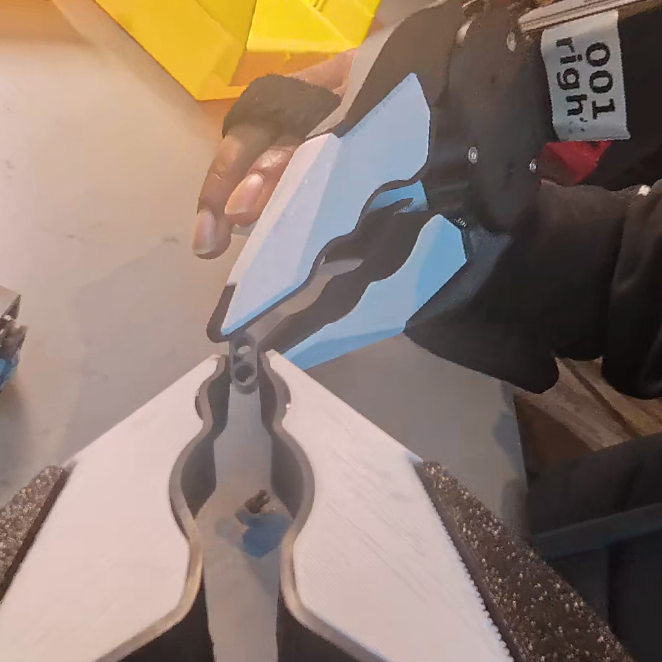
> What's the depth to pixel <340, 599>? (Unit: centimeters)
6.9 cm.
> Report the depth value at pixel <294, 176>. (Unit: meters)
0.164 m.
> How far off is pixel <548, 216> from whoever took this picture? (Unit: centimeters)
39.2 cm.
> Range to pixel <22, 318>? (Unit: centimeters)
20.3 cm.
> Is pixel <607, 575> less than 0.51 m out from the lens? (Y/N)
Y.
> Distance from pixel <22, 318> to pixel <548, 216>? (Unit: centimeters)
32.2 cm.
